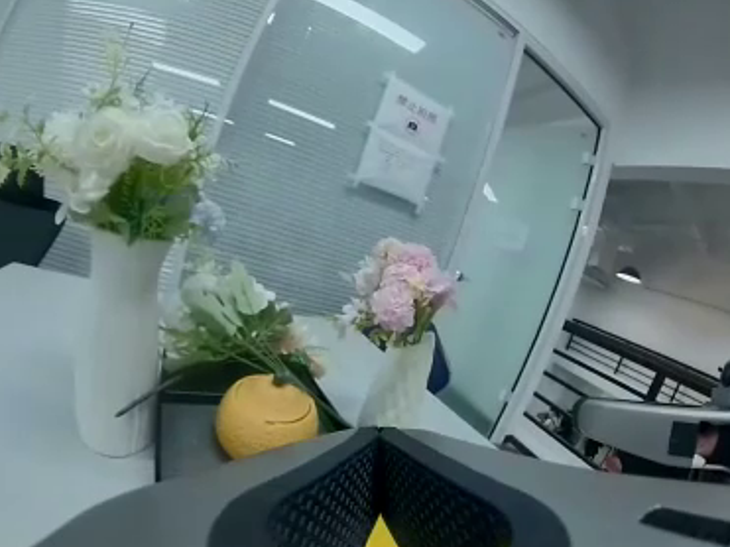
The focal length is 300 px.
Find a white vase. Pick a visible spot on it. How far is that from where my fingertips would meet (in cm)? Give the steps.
Where the fingertips would meet: at (395, 419), depth ≈ 11.0 cm
White vase: at (392, 404), depth ≈ 33.5 cm
Ahead = object depth − fingertip depth = 33.5 − 11.0 = 22.5 cm
Right of the fingertips ≈ 1.3 cm
Down from the fingertips ≈ 9.0 cm
Total distance = √(ahead² + right² + down²) = √(22.5² + 1.3² + 9.0²) = 24.3 cm
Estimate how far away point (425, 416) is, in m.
0.55
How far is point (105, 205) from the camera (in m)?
0.16
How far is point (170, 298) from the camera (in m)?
0.27
